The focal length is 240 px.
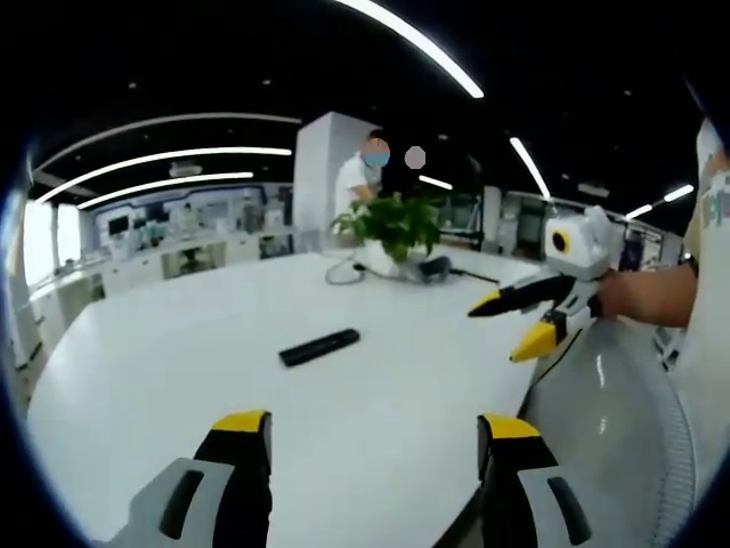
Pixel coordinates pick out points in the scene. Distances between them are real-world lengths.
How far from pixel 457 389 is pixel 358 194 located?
1.548m

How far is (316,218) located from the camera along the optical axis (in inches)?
121.70

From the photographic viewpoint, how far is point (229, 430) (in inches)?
2.94

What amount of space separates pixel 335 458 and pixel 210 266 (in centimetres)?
334.2

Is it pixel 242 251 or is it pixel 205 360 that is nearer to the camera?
pixel 205 360

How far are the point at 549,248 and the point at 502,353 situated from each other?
0.235 m

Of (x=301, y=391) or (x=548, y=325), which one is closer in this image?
(x=548, y=325)

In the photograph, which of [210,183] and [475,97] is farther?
[210,183]

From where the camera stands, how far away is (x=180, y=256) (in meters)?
2.349

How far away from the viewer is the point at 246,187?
3432mm

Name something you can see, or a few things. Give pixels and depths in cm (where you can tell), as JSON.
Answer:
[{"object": "black remote control", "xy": [321, 346], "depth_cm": 39.1}, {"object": "white table", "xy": [170, 365]}, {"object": "person", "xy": [364, 170], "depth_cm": 158.0}, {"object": "potted green plant", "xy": [394, 226], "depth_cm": 73.7}]

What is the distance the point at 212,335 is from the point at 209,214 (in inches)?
151.54

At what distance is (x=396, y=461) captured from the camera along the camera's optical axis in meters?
0.202

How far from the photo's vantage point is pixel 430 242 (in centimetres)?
79.7

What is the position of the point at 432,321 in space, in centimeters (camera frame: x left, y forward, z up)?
(-12.1, 52.8, -5.7)

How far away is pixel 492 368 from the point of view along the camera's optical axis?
35.7cm

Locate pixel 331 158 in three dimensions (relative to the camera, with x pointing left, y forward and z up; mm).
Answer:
(621, 2794, 1817)

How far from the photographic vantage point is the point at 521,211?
3547 millimetres
